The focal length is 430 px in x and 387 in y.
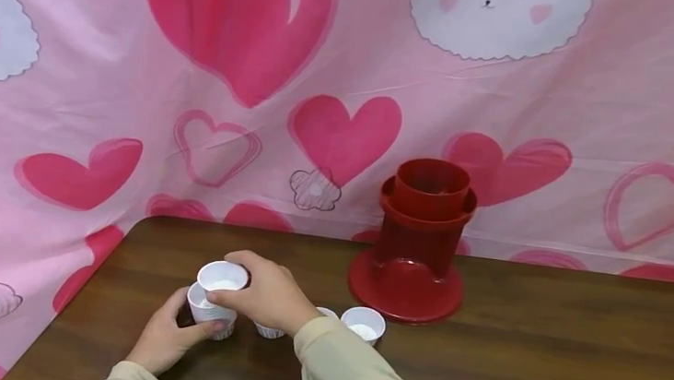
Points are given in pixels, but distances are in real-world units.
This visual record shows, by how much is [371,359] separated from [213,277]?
0.732 ft

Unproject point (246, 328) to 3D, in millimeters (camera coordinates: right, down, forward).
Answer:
(-127, 216, 574)

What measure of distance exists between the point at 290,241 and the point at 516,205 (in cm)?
35.2

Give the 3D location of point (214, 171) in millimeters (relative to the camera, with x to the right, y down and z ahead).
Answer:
(-197, -34, 674)

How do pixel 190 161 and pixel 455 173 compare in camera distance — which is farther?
pixel 190 161

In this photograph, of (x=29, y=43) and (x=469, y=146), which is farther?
(x=469, y=146)

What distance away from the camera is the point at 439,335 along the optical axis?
583 millimetres

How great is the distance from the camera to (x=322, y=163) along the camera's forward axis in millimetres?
645

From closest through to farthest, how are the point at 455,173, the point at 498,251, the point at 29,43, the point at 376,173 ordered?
the point at 29,43 → the point at 455,173 → the point at 376,173 → the point at 498,251

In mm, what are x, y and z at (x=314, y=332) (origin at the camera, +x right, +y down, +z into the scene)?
(-21, 150, 392)

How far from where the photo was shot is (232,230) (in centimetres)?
76.8

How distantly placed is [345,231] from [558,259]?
0.332 meters

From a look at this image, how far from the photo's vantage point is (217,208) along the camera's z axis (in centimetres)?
73.2

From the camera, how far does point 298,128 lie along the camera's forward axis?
62.7 centimetres

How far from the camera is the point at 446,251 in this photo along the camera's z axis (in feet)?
2.017

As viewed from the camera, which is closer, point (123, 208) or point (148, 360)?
point (148, 360)

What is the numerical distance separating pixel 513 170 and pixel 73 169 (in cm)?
57.4

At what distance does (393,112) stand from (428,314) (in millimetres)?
315

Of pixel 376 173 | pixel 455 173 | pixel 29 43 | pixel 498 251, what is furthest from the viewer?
pixel 498 251

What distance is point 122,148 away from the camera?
55.6 centimetres

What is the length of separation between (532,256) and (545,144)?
225 mm

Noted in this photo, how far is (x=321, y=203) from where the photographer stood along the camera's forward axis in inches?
26.53

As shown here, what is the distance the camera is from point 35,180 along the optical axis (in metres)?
0.502
